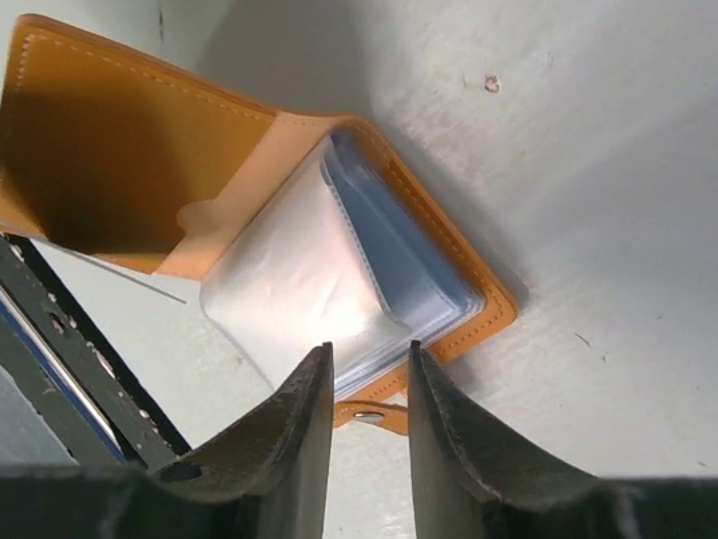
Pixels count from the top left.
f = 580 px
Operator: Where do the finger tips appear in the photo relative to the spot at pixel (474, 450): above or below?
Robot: above
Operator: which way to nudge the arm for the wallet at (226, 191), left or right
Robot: left
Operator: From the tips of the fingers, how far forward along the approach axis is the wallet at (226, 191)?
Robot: about 5.1 cm
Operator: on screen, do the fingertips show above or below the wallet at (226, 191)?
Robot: below
